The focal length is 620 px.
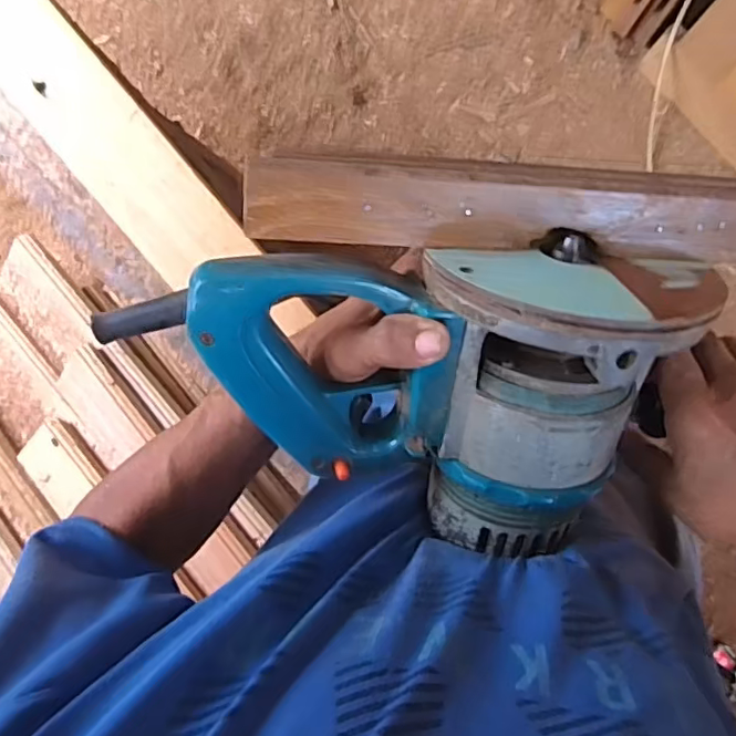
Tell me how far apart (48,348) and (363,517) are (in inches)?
27.33

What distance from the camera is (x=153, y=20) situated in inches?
49.36

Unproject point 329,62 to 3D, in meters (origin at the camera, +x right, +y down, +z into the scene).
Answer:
(-0.072, -0.580, 1.269)

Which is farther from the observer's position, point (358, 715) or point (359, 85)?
point (359, 85)

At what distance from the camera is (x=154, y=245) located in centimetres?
70.0

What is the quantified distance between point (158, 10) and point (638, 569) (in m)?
1.305

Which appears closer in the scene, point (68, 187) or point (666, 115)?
point (68, 187)

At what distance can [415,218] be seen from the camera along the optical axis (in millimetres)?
315

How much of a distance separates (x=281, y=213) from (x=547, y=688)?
9.89 inches

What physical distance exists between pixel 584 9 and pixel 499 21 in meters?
0.164

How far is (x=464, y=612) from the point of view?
0.296m

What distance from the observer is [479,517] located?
14.47 inches

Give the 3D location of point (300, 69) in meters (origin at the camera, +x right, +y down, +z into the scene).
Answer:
(-0.127, -0.565, 1.265)

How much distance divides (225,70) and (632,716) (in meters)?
1.280

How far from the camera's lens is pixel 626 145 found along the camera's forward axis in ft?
3.955

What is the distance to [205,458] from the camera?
388 millimetres

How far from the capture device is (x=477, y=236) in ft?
1.052

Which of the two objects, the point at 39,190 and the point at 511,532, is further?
the point at 39,190

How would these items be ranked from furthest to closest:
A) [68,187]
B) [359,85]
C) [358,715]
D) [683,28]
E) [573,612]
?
1. [359,85]
2. [683,28]
3. [68,187]
4. [573,612]
5. [358,715]

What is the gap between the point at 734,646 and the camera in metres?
1.219

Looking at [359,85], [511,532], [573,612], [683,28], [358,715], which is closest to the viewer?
[358,715]

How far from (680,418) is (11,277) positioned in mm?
915

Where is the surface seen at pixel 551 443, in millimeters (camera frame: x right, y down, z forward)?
(100, 42, 328)
